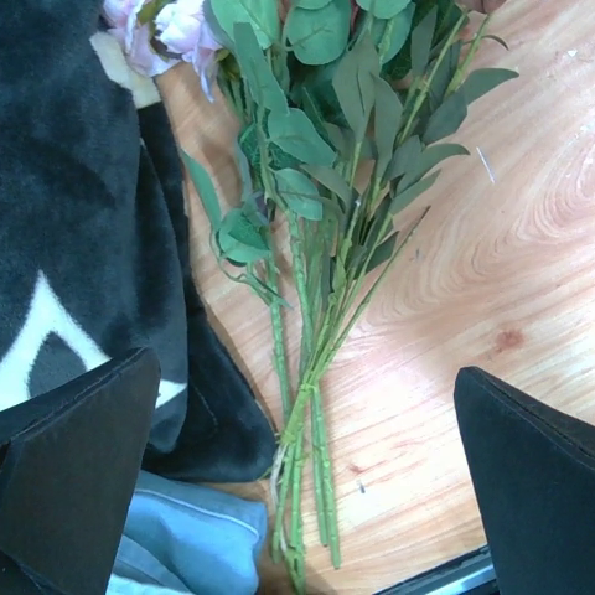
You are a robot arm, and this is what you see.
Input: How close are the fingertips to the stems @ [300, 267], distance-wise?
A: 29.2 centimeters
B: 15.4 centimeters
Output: B
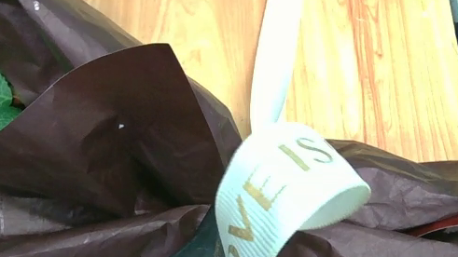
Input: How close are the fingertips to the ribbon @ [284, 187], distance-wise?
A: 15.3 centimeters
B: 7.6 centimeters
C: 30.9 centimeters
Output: B
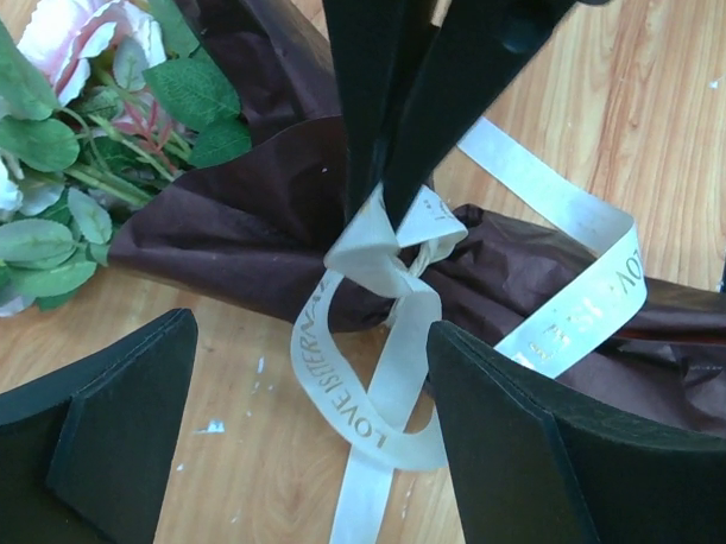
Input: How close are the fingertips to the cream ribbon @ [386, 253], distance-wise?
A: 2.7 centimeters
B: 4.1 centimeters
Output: B
